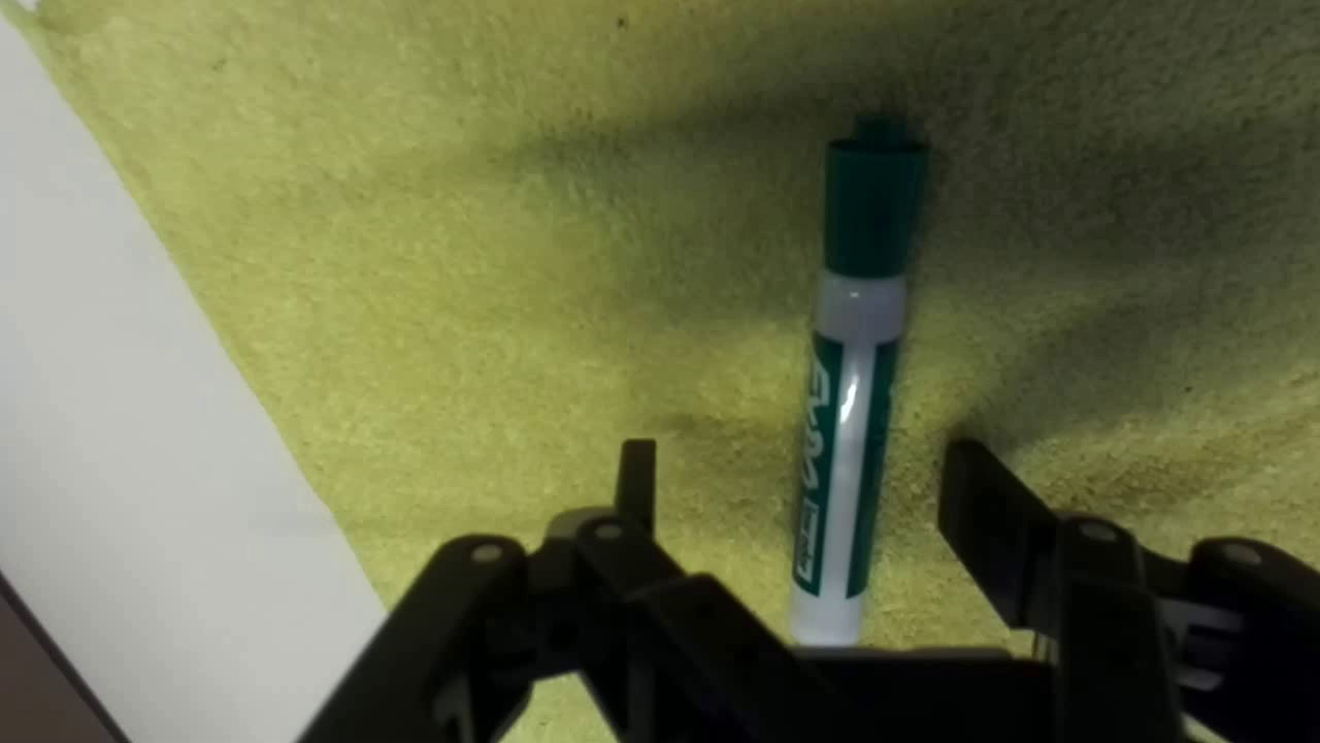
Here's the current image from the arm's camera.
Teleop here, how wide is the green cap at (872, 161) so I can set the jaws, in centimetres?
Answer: 1.7 cm
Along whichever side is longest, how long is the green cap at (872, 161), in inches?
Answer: 1.2 in
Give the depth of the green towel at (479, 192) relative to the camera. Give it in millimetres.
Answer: 166 mm
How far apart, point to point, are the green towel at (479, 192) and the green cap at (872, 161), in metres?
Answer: 0.085 m
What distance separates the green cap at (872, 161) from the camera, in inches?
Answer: 5.1 in
